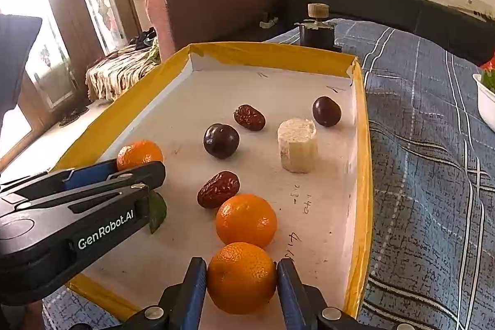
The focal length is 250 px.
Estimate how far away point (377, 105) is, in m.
0.24
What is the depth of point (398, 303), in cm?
11.8
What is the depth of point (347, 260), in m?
0.14
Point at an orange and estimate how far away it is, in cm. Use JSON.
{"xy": [241, 278], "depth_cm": 10.8}
